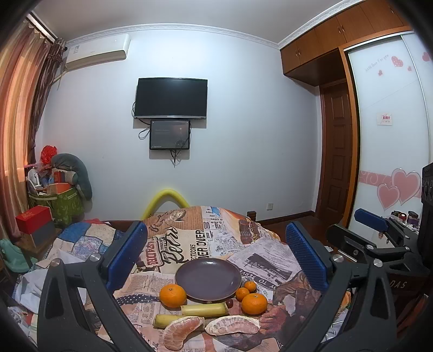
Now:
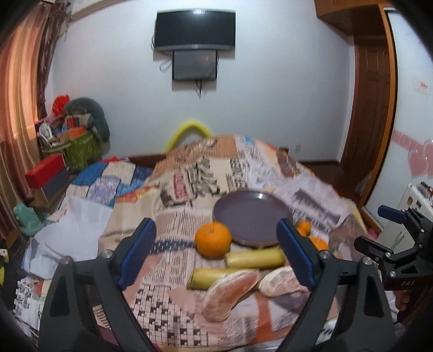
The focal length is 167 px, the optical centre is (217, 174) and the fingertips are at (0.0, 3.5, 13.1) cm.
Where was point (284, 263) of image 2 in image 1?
[227, 313]
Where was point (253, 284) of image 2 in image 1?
[197, 326]
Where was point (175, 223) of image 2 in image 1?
[146, 283]
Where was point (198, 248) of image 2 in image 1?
[161, 301]
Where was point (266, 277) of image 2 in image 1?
[211, 322]
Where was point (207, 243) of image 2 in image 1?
[167, 297]
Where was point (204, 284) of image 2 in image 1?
[165, 324]
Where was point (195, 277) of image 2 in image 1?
[158, 319]
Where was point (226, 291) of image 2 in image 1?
[177, 329]
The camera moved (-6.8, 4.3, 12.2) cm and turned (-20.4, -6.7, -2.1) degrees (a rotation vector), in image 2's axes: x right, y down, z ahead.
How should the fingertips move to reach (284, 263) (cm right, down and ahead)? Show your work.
Match in image 1: (227, 313)
Lens distortion: too large to triangulate
Depth ≈ 25.0 cm
Right of the camera ≈ 12.1 cm
Down from the camera ≈ 15.8 cm
Offset = (right, down, depth) − fingertips = (12.1, 15.8, 25.0) − (0.0, 3.5, 13.1) = (12.1, 12.3, 11.9) cm
Would the fingertips close on that exact spot? no
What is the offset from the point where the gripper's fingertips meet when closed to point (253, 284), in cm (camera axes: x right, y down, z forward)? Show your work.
Match in image 1: (197, 326)
Lens distortion: too large to triangulate
Depth ≈ 19.7 cm
Right of the camera ≈ 5.2 cm
Down from the camera ≈ 15.9 cm
Offset = (right, down, depth) − fingertips = (5.2, 15.9, 19.7) − (0.0, 3.5, 13.1) = (5.2, 12.4, 6.6) cm
Would the fingertips close on that exact spot? no
